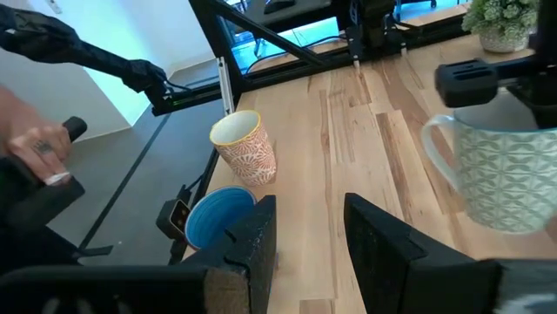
**Question:** What would the mug at (256,153) measure tip to tip?
**Answer:** 12.8 centimeters

**Question:** Find the true width of the mug at (256,153).
**Answer:** 7.4 centimeters

**Question:** Tell me the distance from the viewpoint to the mug at (256,153).
**Answer:** 43.1 centimeters

